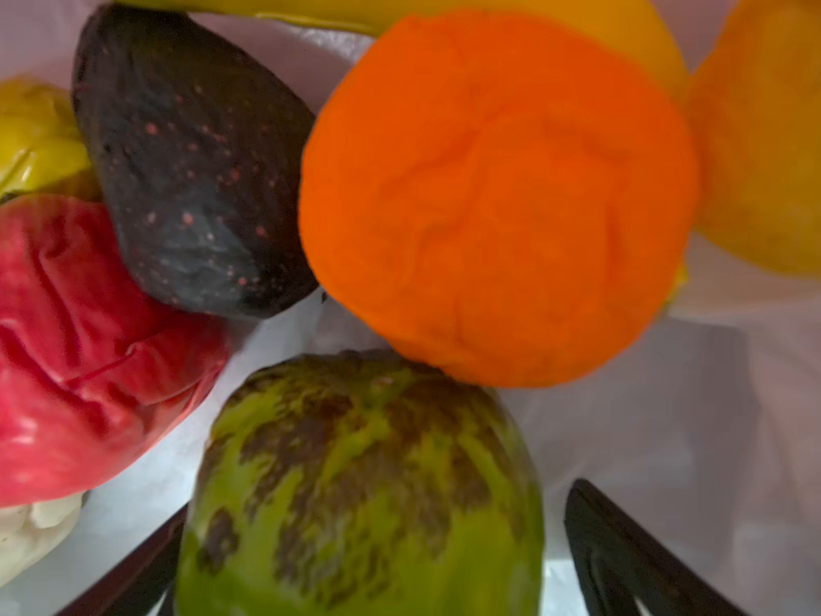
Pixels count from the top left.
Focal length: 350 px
[request] If this photo were mirrored horizontally, would the green mottled fruit located at (364, 486) appear to the right or left of the orange located at (500, 200)?
[reply] right
[request] Taking min over x of the image's centre point and the dark avocado located at (192, 167), which would be picked, the centre or the object?
[reply] the object
[request] To set a cup down as far from the wrinkled red apple located at (41, 350) as possible, which side of the image should it go on, right or left?
[reply] right
[request] From the camera's view, to which side is the gripper displaced from the wrinkled red apple located at (41, 350), left or right?
[reply] right
[request] Suppose someone at the camera is told the dark avocado located at (192, 167) is rightward of the green mottled fruit located at (364, 486). Were they told the truth?
[reply] no
